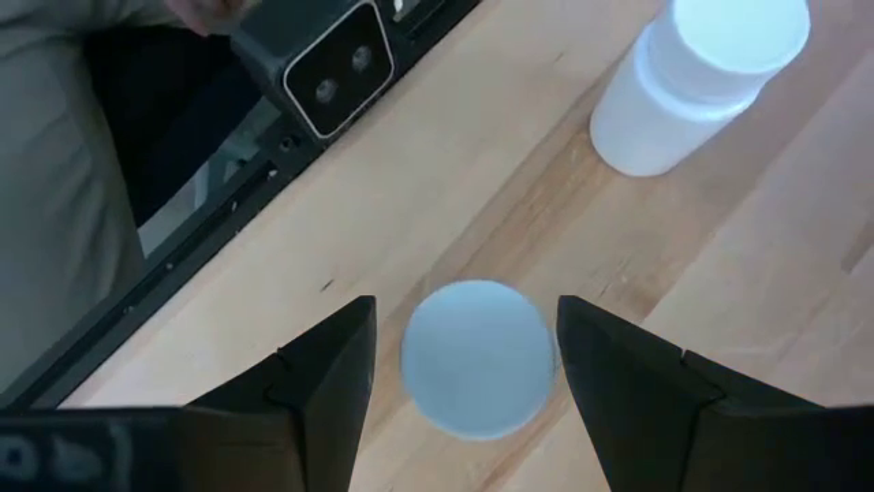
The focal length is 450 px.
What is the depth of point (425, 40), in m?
0.20
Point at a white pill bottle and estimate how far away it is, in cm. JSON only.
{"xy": [717, 45], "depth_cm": 11.5}
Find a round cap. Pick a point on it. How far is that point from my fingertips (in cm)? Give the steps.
Where the fingertips would meet: at (477, 320), depth ~ 10.9 cm
Round cap: at (478, 353), depth ~ 10.0 cm
Ahead = object depth - fingertip depth = 10.0 - 10.9 = -0.9 cm
Right of the fingertips ~ -0.1 cm
Down from the fingertips ~ 0.6 cm
Straight-line distance = sqrt(ahead**2 + right**2 + down**2) = sqrt((-0.9)**2 + (-0.1)**2 + 0.6**2) = 1.1 cm
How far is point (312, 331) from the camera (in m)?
0.08
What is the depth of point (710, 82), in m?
0.12
